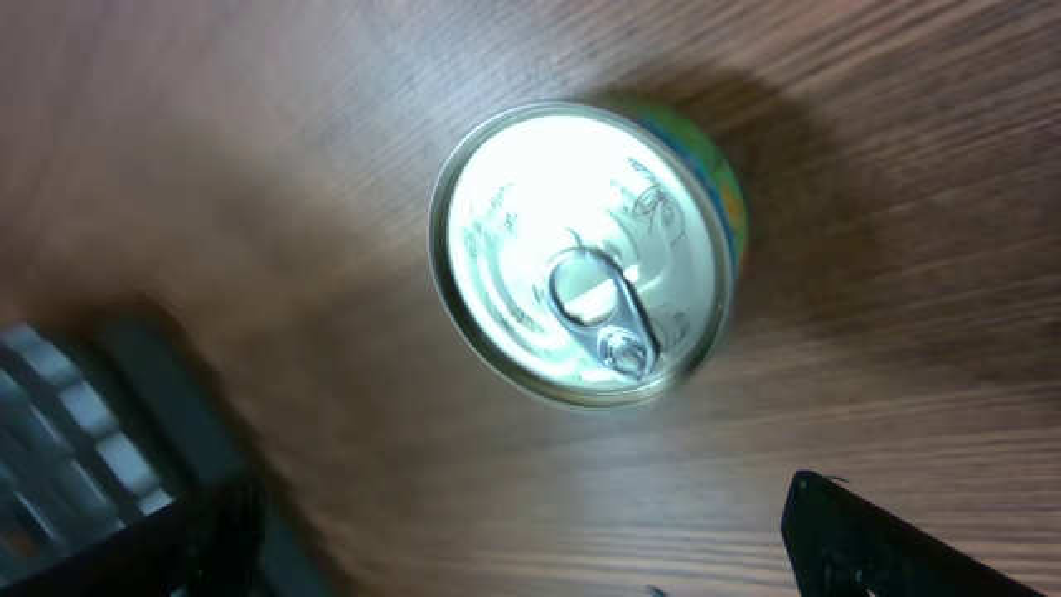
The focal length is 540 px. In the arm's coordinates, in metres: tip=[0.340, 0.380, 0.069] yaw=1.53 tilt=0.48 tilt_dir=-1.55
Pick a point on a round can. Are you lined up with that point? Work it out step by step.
Round can: at (587, 229)
Where the gripper would land: (614, 365)
Offset right in the image ≈ -0.008 m
Offset up in the image ≈ 0.034 m
Image right, in the arm's axes = (cos(yaw), sin(yaw)) = (cos(1.53), sin(1.53)) = (0.041, 0.999)
Image up, in the arm's axes = (-sin(yaw), cos(yaw)) = (-0.999, 0.041)
Move = offset right · image right + offset up · image up = -0.008 · (0.041, 0.999) + 0.034 · (-0.999, 0.041) = (-0.034, -0.007) m
Target = tip + move = (0.340, 0.380) + (-0.034, -0.007) = (0.306, 0.373) m
Length of the move = √((-0.034)² + (-0.007)²) = 0.035 m
Lined up (within 0.02 m)? 0.035 ≥ 0.02, so no
